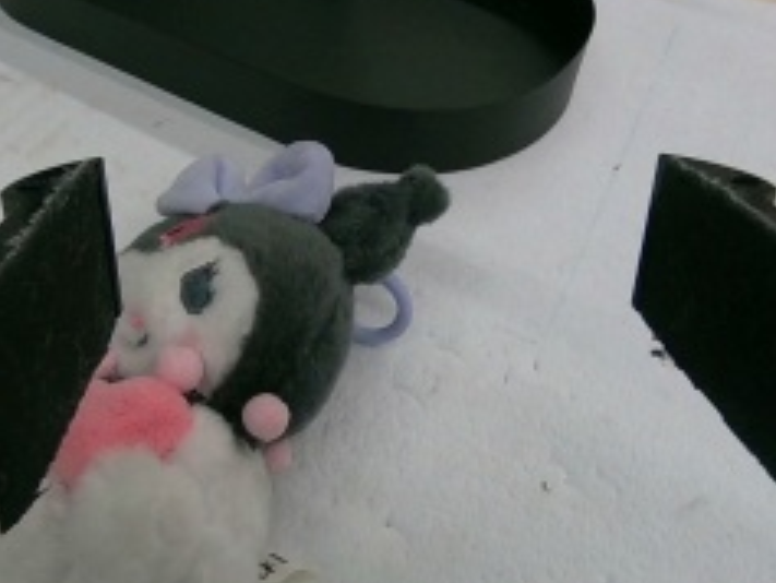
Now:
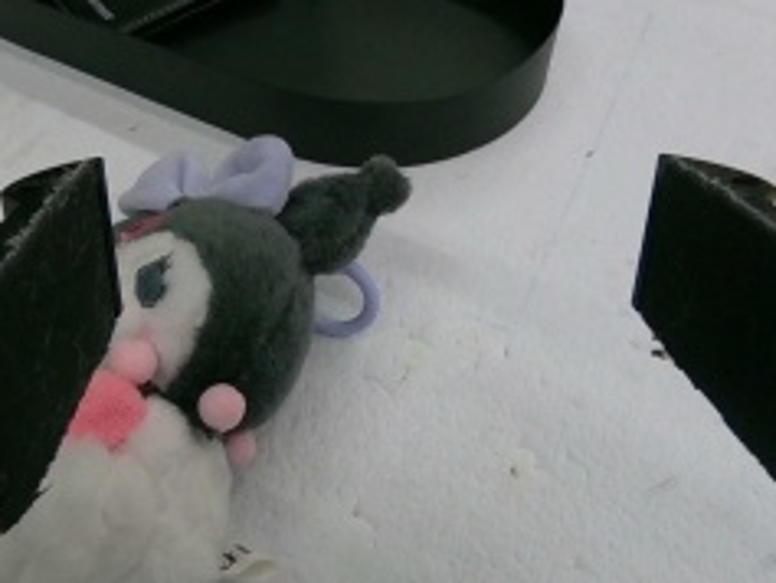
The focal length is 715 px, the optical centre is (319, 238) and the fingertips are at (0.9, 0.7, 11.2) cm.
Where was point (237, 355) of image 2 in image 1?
[282, 365]
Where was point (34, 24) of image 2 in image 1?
[57, 12]
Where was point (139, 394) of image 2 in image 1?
[185, 402]
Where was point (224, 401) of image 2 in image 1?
[268, 411]
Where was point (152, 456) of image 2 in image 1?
[200, 467]
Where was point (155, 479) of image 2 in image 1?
[204, 490]
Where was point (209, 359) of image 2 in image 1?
[254, 369]
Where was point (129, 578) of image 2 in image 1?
out of view
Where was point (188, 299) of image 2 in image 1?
[235, 307]
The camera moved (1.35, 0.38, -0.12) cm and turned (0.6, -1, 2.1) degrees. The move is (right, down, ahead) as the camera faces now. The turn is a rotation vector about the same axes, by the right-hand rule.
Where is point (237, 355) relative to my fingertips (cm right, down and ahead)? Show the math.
In image 1: (282, 365)
Lens distortion: small
Corrected for the turn = (282, 365) rotated by (-0.6, 1, -2.1) degrees = (299, 374)
Parallax in x = 299 − 237 = 62 px
Pixels from centre = 299 − 319 = -20 px
Depth = (focal length × move right − pixels from centre × move ahead) ÷ parallax = (715 × 1.35 − (-20) × (-0.12)) ÷ 62 = (965.25 − 2.4) ÷ 62 = 962.85 ÷ 62 = 15.5 cm
Right of the camera = (x − centre x) × depth ÷ focal length = (237 − 319) × 15.5 ÷ 715 = -1.8 cm
Down from the camera = (y − centre y) × depth ÷ focal length = (355 − 238) × 15.5 ÷ 715 = 2.5 cm
From the fingertips = (right, down, depth) − fingertips = (-1.8, 2.5, 15.5) − (0.9, 0.7, 11.2) = (-2.7, 1.8, 4.3) cm
Would the fingertips close on that exact spot? no
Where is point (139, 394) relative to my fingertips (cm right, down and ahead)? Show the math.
In image 1: (185, 402)
Lens distortion: small
Corrected for the turn = (185, 402) rotated by (-0.6, 1, -2.1) degrees = (204, 414)
Parallax in x = 204 − 139 = 65 px
Pixels from centre = 204 − 319 = -115 px
Depth = (focal length × move right − pixels from centre × move ahead) ÷ parallax = (715 × 1.35 − (-115) × (-0.12)) ÷ 65 = (965.25 − 13.8) ÷ 65 = 951.45 ÷ 65 = 14.6 cm
Right of the camera = (x − centre x) × depth ÷ focal length = (139 − 319) × 14.6 ÷ 715 = -3.7 cm
Down from the camera = (y − centre y) × depth ÷ focal length = (394 − 238) × 14.6 ÷ 715 = 3.2 cm
From the fingertips = (right, down, depth) − fingertips = (-3.7, 3.2, 14.6) − (0.9, 0.7, 11.2) = (-4.6, 2.5, 3.4) cm
Would the fingertips close on that exact spot? no
